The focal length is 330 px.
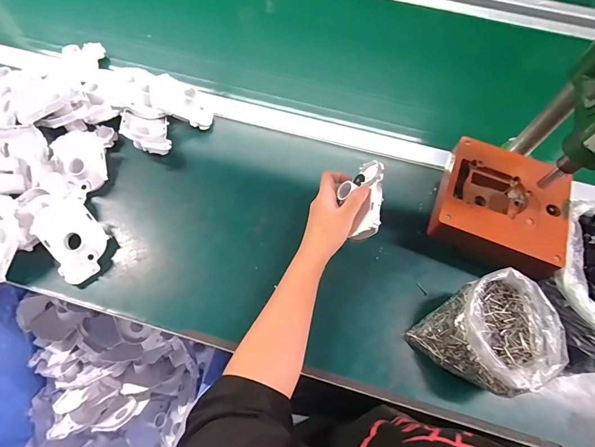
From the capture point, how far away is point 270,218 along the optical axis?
47.9cm

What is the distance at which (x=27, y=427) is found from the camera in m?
0.689

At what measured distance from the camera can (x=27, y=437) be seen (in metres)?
0.692

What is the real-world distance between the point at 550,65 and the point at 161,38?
1.066 m

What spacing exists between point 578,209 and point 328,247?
32.6 centimetres

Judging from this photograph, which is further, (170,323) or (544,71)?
(544,71)

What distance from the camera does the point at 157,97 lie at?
1.703 ft

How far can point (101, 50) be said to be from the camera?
1.980ft

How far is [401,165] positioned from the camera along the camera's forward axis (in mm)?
529

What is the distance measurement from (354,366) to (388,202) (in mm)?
243

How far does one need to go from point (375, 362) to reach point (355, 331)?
0.139ft

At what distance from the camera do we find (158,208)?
0.490 m

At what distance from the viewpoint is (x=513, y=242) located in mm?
390

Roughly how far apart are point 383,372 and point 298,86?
100.1 centimetres

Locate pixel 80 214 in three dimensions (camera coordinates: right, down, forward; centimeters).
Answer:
(-28.4, -1.1, 43.4)

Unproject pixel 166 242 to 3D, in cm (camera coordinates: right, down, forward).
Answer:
(-18.5, 2.7, 46.6)

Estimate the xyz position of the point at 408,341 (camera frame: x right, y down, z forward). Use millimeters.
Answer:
(136, 145, 408)

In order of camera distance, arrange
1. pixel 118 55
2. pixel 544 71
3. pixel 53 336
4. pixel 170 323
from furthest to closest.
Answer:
pixel 118 55 → pixel 544 71 → pixel 53 336 → pixel 170 323

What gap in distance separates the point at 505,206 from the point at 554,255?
0.272 ft

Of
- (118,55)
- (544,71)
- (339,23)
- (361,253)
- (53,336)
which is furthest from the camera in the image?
(118,55)

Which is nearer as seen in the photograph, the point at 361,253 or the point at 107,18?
the point at 361,253

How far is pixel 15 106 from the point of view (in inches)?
19.91

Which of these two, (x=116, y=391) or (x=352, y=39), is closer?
(x=116, y=391)
